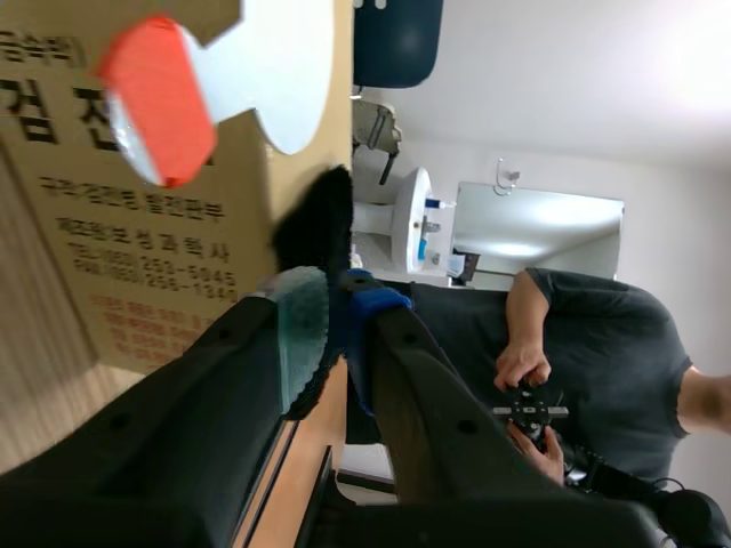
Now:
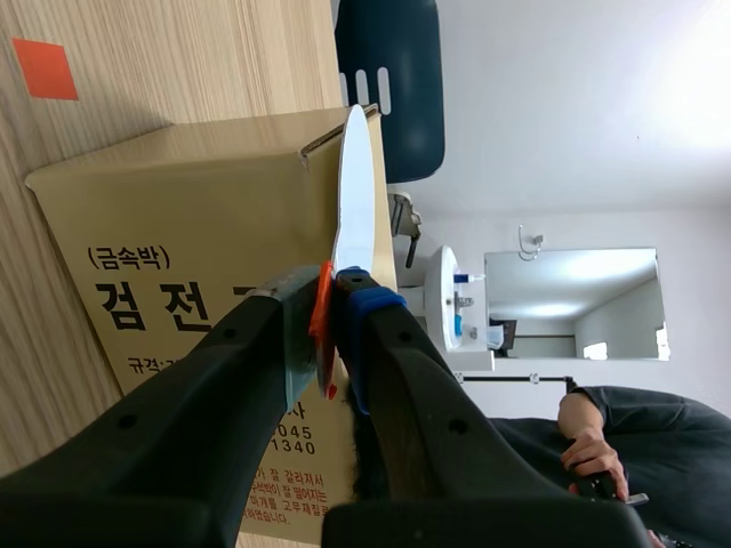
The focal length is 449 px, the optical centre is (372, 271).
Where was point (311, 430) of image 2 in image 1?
[235, 277]
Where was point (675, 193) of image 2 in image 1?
[656, 150]
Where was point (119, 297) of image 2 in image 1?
[25, 99]
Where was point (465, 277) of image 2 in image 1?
[436, 203]
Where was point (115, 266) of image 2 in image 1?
[20, 58]
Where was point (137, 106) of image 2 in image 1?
out of view
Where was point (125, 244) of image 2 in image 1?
[31, 31]
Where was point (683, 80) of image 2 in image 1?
[694, 28]
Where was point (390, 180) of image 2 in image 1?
[371, 82]
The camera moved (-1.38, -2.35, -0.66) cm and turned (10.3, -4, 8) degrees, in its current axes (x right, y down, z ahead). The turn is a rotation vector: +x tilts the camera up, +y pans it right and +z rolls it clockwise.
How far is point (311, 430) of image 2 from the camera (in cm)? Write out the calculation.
In image 1: (235, 277)
Lens distortion: small
Corrected for the turn = (235, 277) rotated by (-10.3, 4, -8) degrees = (274, 375)
Disparity in y = 375 - 430 = -55 px
Pixels from centre = 375 - 271 = 104 px
Depth = (focal length · move down - pixels from centre · move ahead) / disparity = (449 · (-2.35) - 104 · (-0.66)) / (-55) = (-1055.15 - (-68.64)) / (-55) = -986.51 / (-55) = 17.9 cm
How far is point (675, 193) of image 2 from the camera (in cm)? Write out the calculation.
In image 1: (656, 150)
Lens distortion: small
Corrected for the turn = (656, 150) rotated by (-10.3, 4, -8) degrees = (675, 189)
Disparity in y = 189 - 193 = -4 px, too small to triangulate
Depth by eye ≈ 223.4 cm
